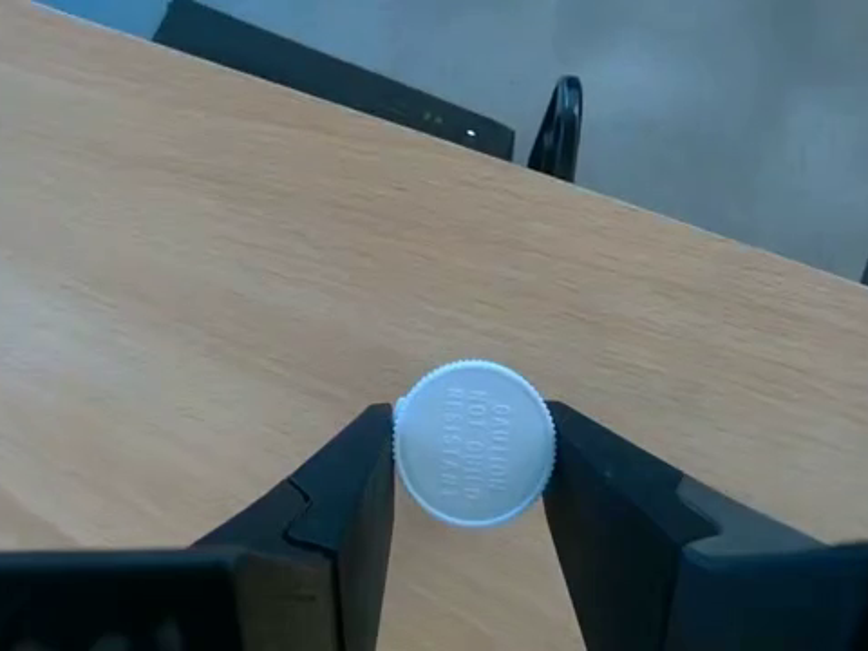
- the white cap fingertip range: 0.7 inches
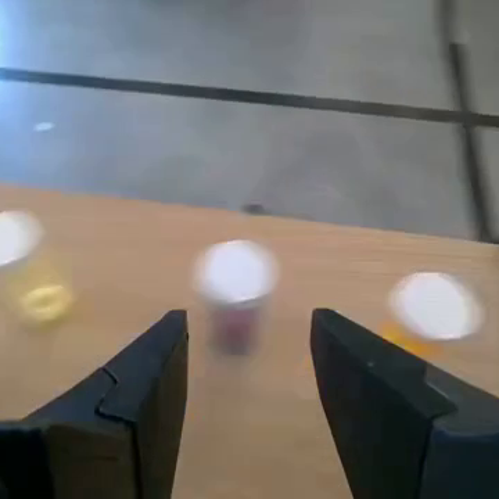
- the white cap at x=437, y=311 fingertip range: 3.2 inches
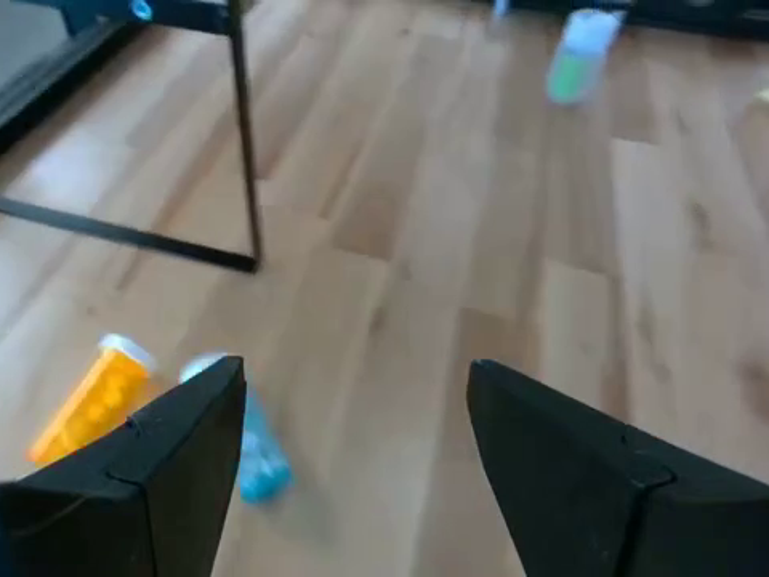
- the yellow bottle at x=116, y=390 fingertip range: 6.3 inches
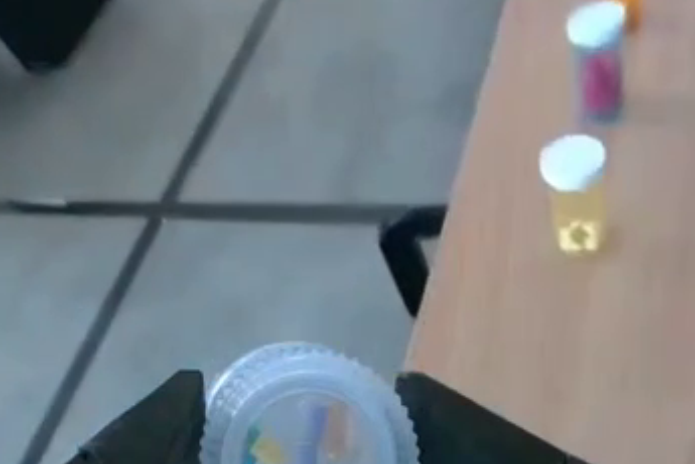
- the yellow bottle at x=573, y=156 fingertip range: 9.1 inches
